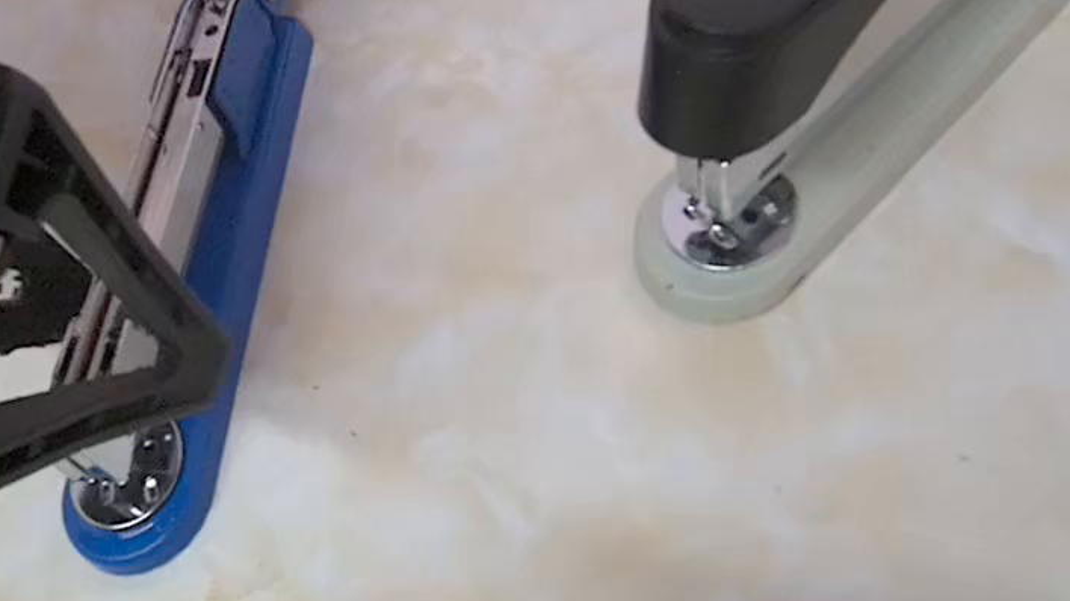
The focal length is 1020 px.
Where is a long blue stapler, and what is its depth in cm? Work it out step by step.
Position in the image: (231, 76)
Edges: (152, 97), (295, 129)
Apparent size = sqrt((295 - 152)^2 + (129 - 97)^2) = 147 px
Real size ≈ 3.8 cm
Distance from the camera = focal length * real size / apparent size = 1020 * 3.8 / 147 = 26.4 cm
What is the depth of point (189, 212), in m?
0.252
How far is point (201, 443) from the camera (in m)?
0.236
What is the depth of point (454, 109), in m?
0.269
